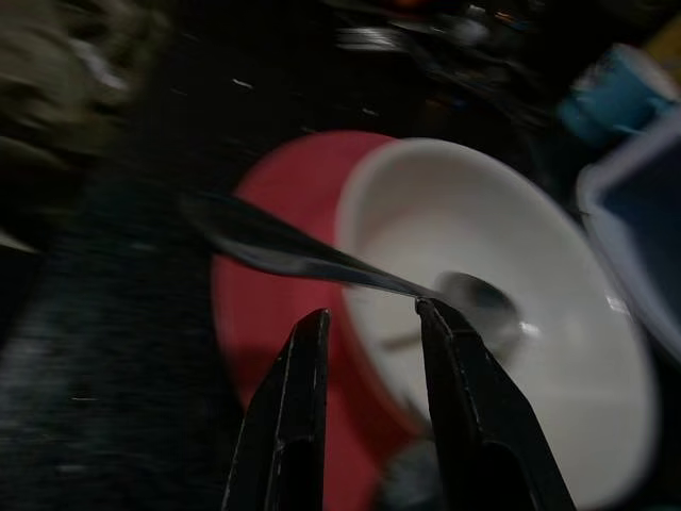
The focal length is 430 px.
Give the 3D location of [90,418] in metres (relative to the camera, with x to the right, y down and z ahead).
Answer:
(-0.079, 0.055, 0.136)

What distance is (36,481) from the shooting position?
122 millimetres

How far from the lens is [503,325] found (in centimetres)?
19.6

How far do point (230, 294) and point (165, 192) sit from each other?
63 mm

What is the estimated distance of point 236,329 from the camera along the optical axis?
163 mm

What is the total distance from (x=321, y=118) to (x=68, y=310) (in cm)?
18.0

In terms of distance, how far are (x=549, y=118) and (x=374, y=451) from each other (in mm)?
383

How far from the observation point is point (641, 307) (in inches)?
10.37

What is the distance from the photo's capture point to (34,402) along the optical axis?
0.132 m

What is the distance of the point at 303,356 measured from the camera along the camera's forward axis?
84 millimetres

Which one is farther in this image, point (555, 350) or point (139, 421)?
point (555, 350)

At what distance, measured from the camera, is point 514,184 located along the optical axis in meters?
0.199

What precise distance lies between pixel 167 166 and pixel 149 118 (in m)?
0.036

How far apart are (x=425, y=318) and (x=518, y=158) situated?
297 millimetres

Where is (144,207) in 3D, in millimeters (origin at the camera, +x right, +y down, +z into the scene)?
(-85, -18, 188)

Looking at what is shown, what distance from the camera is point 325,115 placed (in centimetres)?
27.6

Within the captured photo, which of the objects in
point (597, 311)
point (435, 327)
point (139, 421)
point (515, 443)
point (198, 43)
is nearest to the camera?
point (515, 443)

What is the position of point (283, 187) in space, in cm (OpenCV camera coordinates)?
(-2.7, -2.9, 21.2)

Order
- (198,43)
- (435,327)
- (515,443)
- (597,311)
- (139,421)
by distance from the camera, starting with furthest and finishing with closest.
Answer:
1. (198,43)
2. (597,311)
3. (139,421)
4. (435,327)
5. (515,443)

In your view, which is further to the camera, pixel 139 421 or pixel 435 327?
pixel 139 421

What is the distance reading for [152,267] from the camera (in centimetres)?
17.2

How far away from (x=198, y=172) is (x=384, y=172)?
93 millimetres
